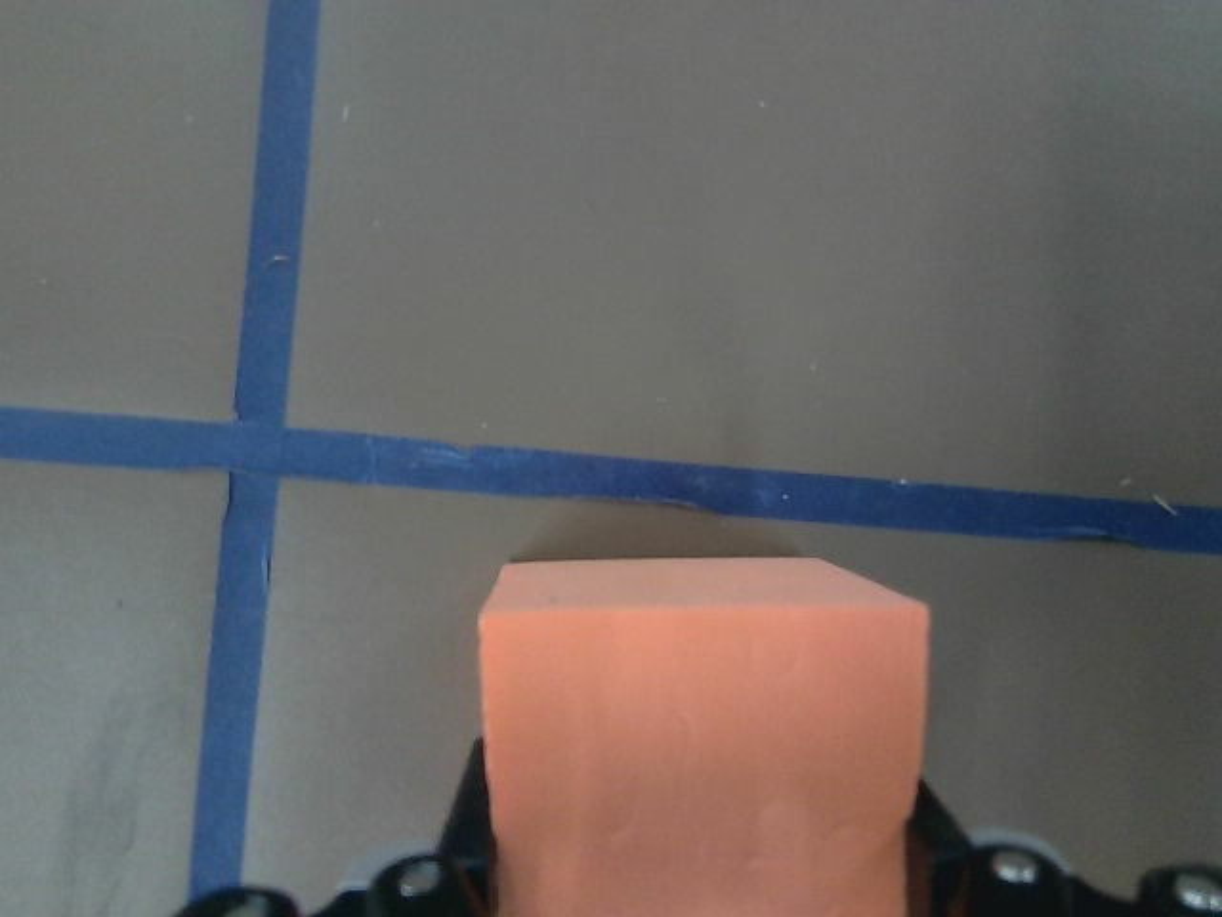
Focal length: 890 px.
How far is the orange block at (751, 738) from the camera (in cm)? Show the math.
Actual span ≈ 5.8 cm
Opposite edges: (485, 738), (921, 738)
Span in pixels = 921 − 485 = 436 px
Distance = focal length × actual span ÷ span in pixels = 890 × 5.8 ÷ 436 = 11.8 cm
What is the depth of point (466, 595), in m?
0.177
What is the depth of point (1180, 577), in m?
0.187
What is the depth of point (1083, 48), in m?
0.185
